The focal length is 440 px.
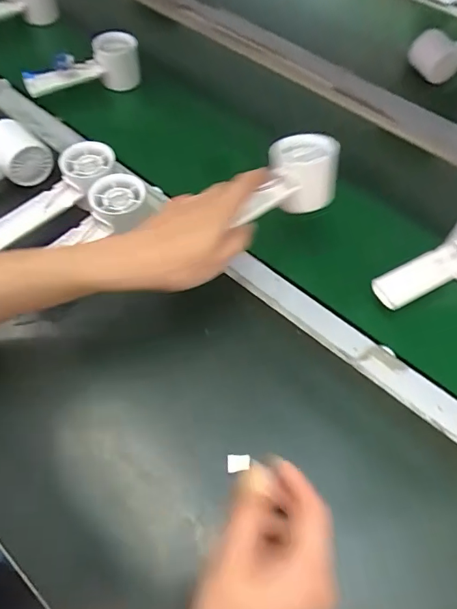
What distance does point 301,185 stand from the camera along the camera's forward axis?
0.411 m

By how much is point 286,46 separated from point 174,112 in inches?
8.47

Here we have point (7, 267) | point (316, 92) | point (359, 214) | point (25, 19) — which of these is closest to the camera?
point (7, 267)

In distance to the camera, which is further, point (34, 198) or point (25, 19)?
point (25, 19)

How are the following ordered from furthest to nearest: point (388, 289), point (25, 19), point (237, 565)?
point (25, 19) → point (388, 289) → point (237, 565)

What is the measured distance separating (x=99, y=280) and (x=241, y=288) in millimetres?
156

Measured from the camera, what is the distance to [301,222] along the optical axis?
581 mm

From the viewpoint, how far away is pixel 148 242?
33.2 centimetres

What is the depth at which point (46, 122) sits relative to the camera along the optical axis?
1.906ft

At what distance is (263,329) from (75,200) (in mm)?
252

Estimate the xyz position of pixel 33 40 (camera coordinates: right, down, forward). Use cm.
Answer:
(-31.9, -43.2, 71.4)

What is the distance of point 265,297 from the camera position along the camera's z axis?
17.57 inches

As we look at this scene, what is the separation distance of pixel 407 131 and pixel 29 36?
62.7 cm

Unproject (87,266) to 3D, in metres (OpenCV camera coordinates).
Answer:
(-0.109, -0.029, 0.336)

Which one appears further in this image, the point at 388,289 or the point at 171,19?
the point at 171,19

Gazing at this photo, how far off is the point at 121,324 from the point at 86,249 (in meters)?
0.129

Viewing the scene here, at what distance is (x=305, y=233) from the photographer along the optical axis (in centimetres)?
59.6

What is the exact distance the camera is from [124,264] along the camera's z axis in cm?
33.3

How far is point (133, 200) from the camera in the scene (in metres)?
0.457

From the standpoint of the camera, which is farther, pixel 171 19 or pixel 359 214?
pixel 171 19

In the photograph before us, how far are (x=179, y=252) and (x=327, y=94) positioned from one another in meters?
0.466

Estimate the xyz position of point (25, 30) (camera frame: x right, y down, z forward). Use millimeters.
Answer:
(-338, -456, 726)

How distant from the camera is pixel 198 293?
0.451 m
